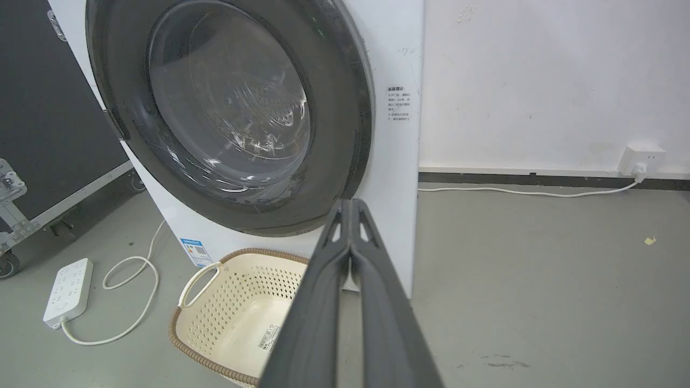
the spot at pixel (x=485, y=237) vs the spot at pixel (x=315, y=88) farther: the spot at pixel (x=485, y=237)
the spot at pixel (x=446, y=141) camera distance: 92.7 cm
the spot at pixel (x=104, y=122) camera depth: 103.8 cm
camera depth of the spot at pixel (x=278, y=111): 45.7 cm
deeper object, the spot at pixel (x=87, y=230) vs the spot at pixel (x=211, y=339): the spot at pixel (x=87, y=230)
range the spot at pixel (x=87, y=230) to the spot at pixel (x=104, y=122): 45.2 cm
